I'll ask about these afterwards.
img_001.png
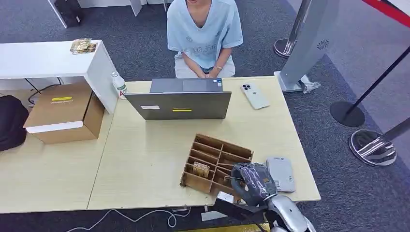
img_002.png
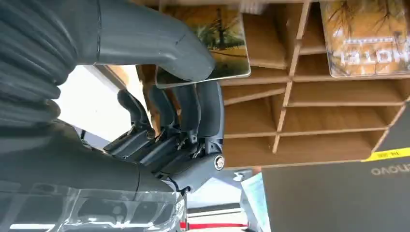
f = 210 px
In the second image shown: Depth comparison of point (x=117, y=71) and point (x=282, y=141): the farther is point (x=117, y=71).
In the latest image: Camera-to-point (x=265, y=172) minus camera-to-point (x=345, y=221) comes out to 7.6 cm.
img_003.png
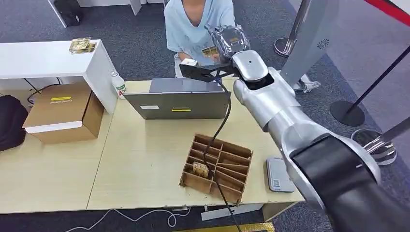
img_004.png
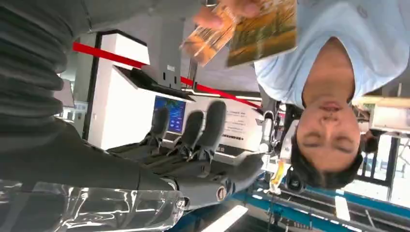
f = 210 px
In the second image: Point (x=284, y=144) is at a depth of 21.6 cm.
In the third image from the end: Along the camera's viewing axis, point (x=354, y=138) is 21.7 cm out.
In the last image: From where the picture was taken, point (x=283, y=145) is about 178.2 cm away.
